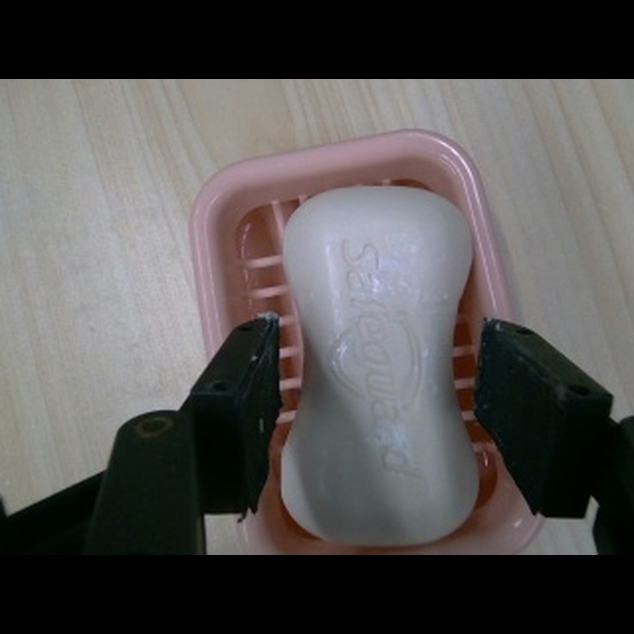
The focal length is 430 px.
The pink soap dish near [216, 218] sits 4.9 inches from the camera.
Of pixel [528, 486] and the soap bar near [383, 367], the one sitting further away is the soap bar near [383, 367].
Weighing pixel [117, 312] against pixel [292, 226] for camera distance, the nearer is pixel [292, 226].
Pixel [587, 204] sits 5.8 inches from the camera.
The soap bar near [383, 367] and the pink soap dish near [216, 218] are 2.5 inches apart.
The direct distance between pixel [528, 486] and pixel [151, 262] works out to 5.4 inches.
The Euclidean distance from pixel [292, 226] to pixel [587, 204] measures 4.3 inches.
